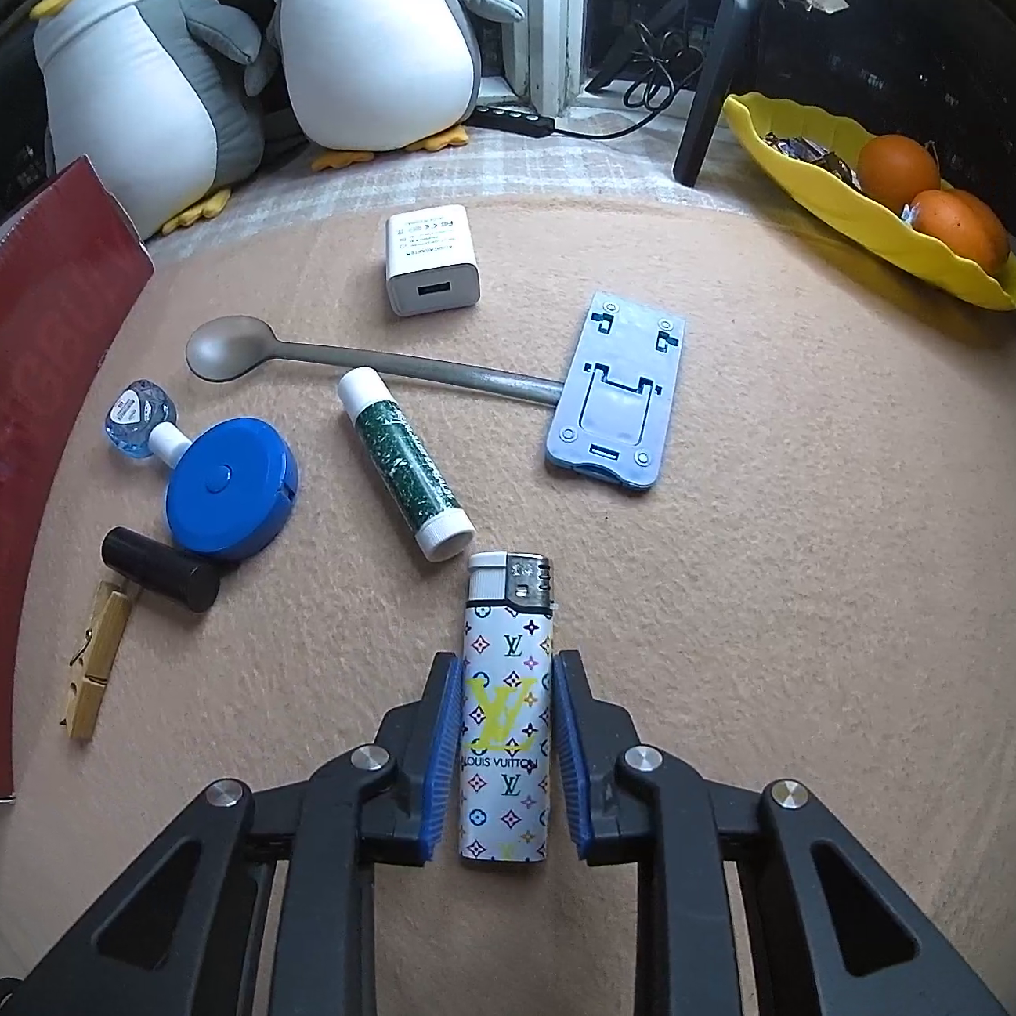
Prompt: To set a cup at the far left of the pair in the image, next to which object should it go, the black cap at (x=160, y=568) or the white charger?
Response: The black cap

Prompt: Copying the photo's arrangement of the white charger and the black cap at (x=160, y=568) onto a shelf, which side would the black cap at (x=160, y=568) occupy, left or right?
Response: Left

